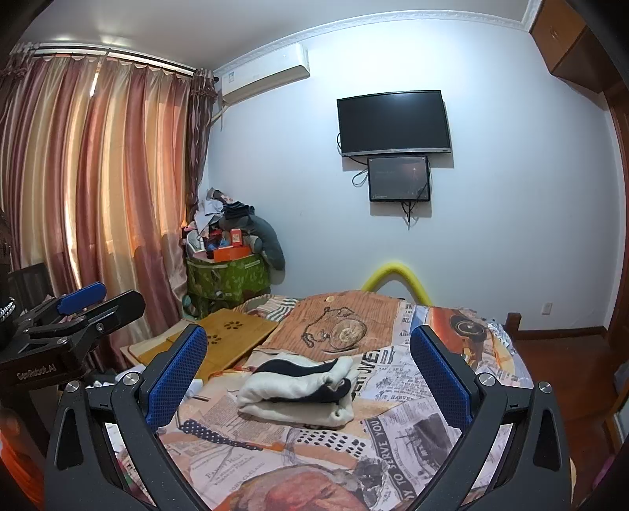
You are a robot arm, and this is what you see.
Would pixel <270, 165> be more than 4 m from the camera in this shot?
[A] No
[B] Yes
[A] No
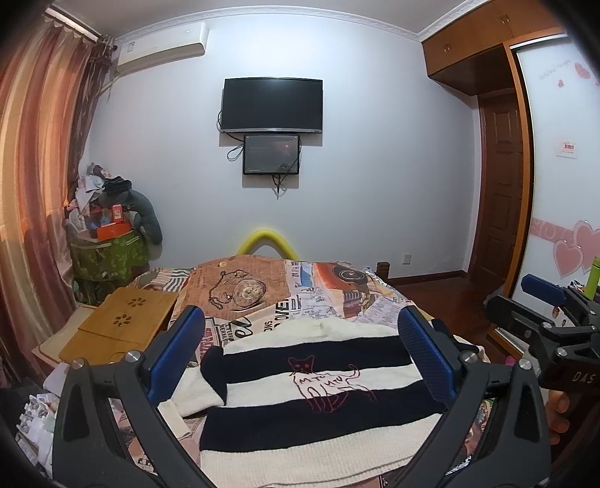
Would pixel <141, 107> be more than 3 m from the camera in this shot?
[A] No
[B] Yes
[A] No
